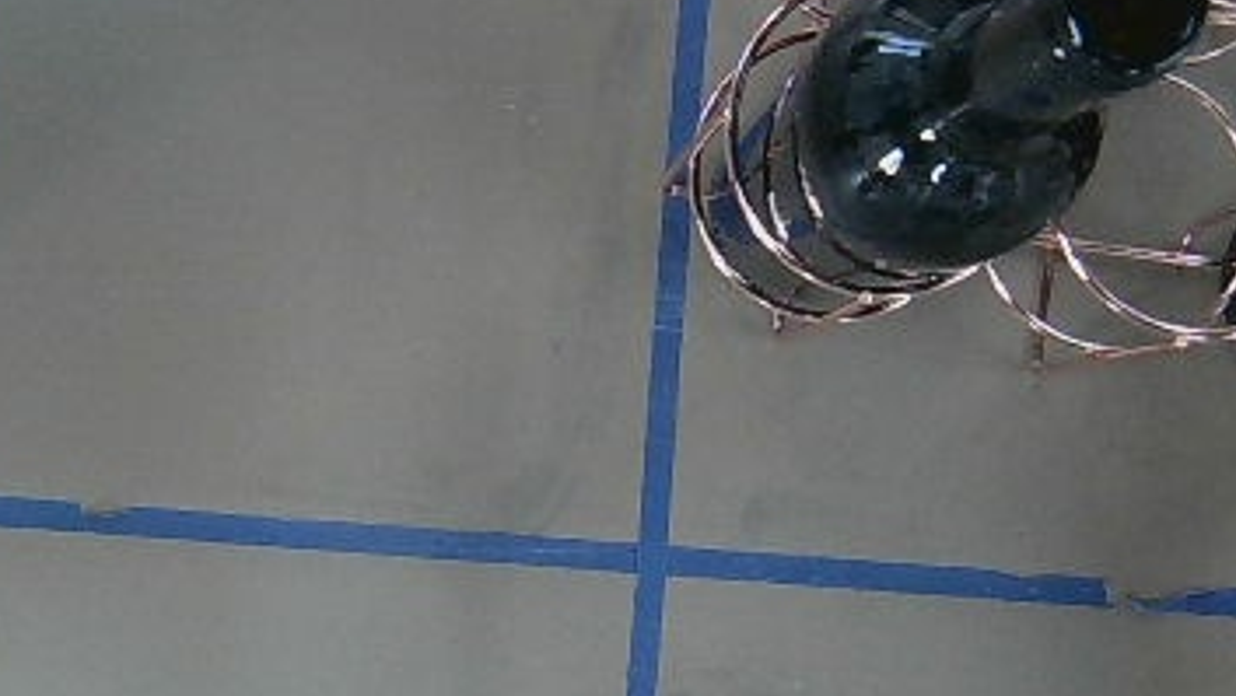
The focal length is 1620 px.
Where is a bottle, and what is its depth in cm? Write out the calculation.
Location: (936, 131)
Opposite edges: (842, 14), (1076, 192)
Apparent size = √((1076 - 842)² + (192 - 14)²) = 294 px
True size ≈ 6.7 cm
Depth = focal length × true size / apparent size = 1620 × 6.7 / 294 = 36.9 cm
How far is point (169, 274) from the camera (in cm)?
53.0
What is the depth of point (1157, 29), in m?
0.28
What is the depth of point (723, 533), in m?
0.54
